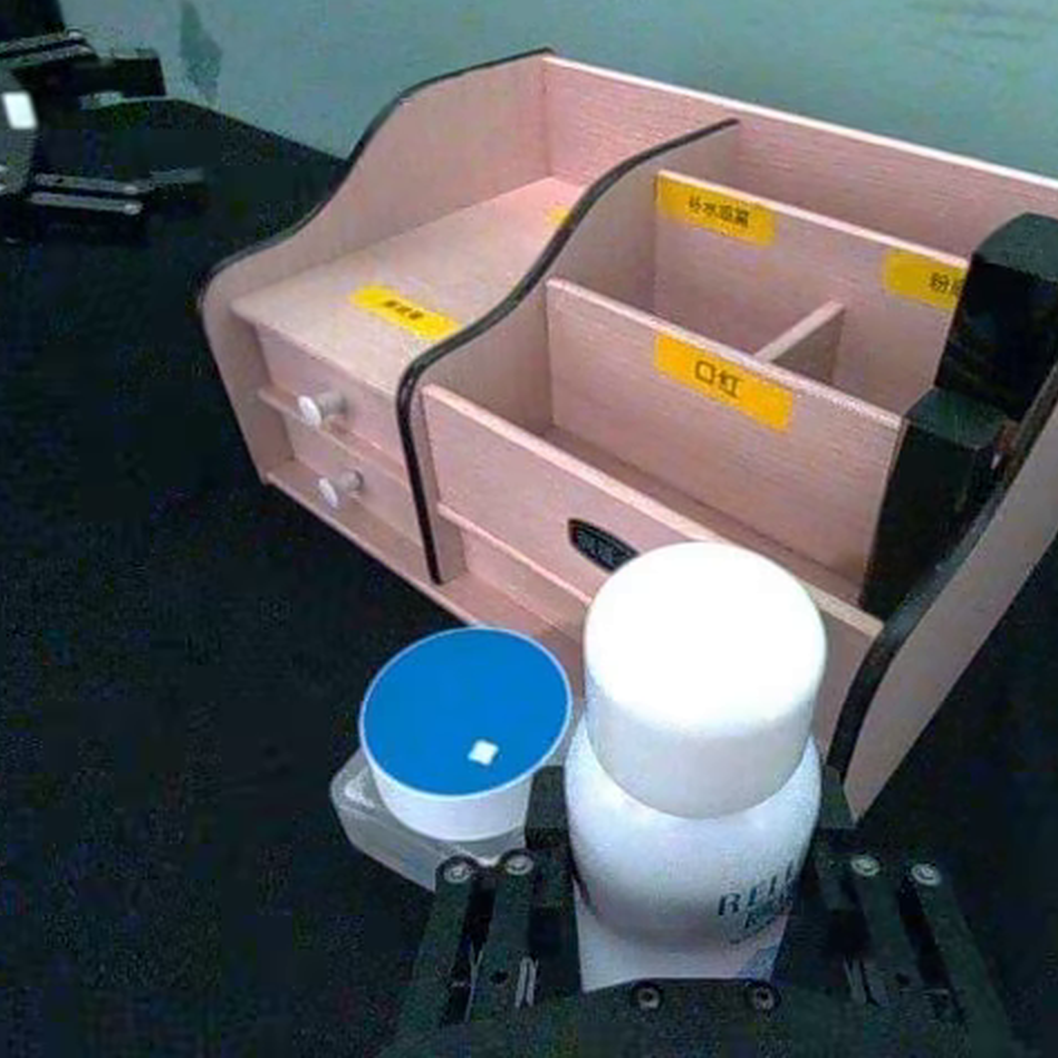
Q1. Is the blue lid small enough across to fit a 2 centimeters opening? Format: JSON
A1. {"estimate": false}

Q2. Please identify which of the blue lid and the white bottle is nearest the camera. Format: JSON
A2. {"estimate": "white bottle"}

Q3. Please give distance of the white bottle near <690, 766> from the blue lid near <467, 706>. Use cm. Format: JSON
A3. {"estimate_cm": 11.5}

